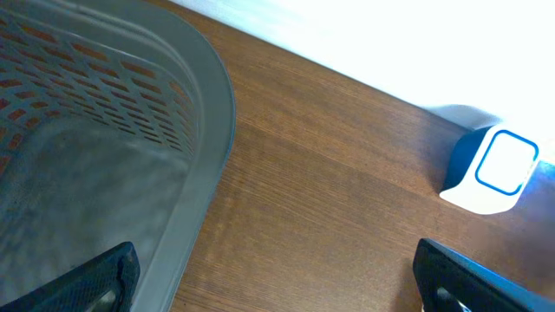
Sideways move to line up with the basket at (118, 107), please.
Maybe 6.7 inches to the left.
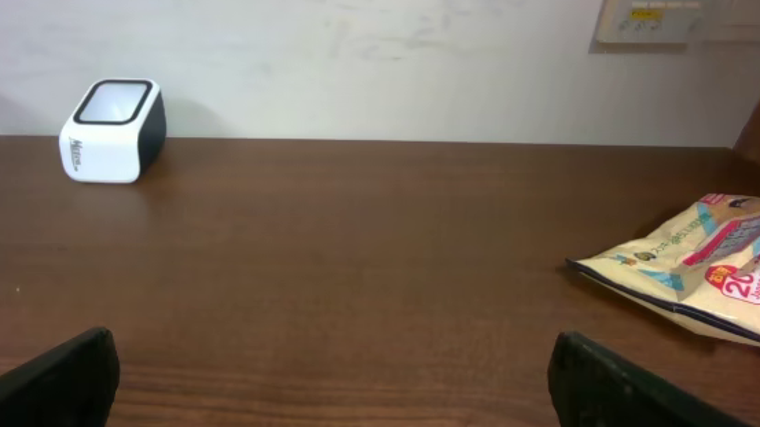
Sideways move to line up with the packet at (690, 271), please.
Maybe 10.8 inches to the right.
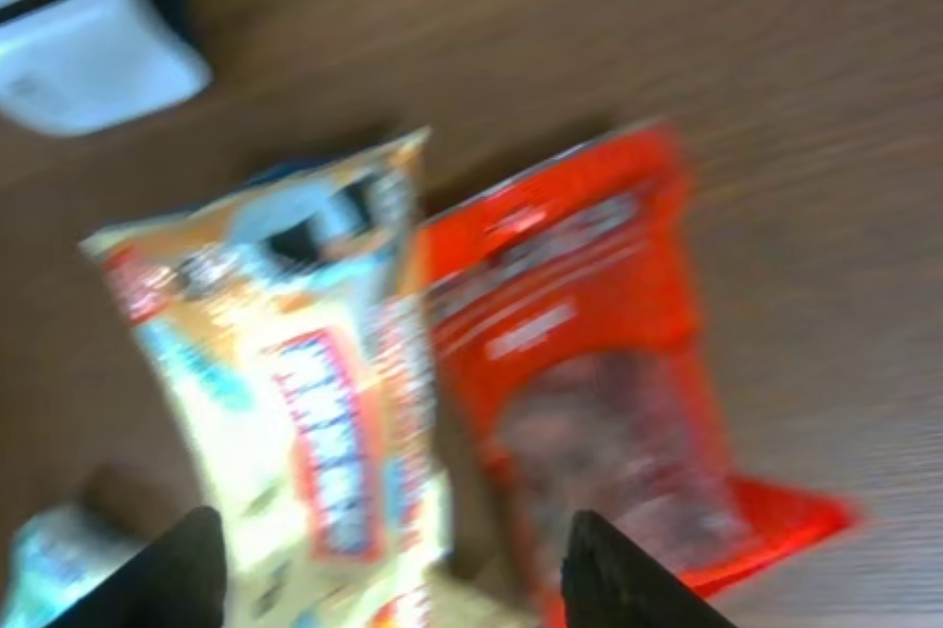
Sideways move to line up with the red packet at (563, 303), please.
Maybe 2.5 inches to the right.
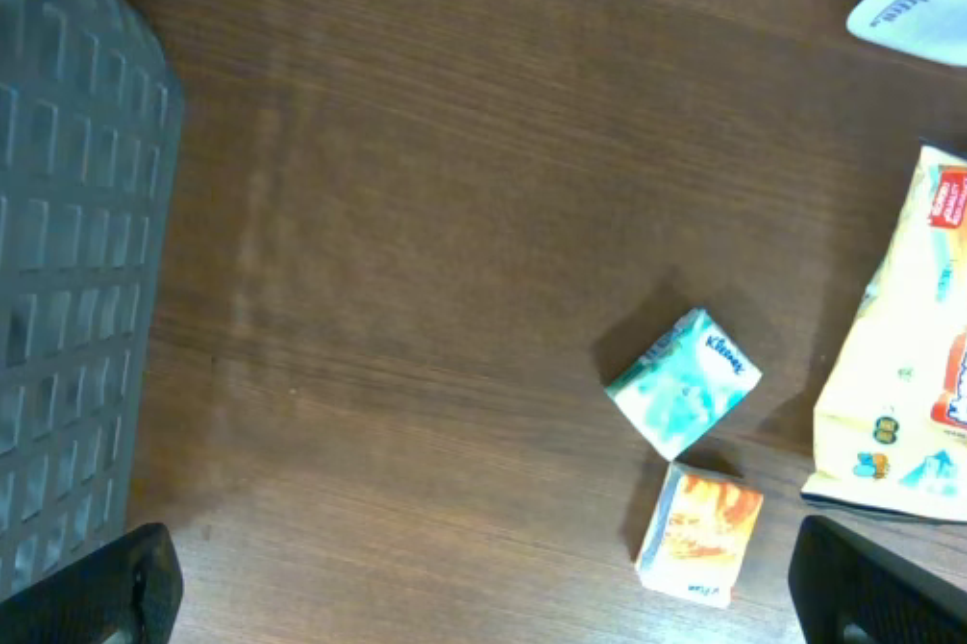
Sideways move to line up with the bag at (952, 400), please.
Maybe 9.9 inches to the right.
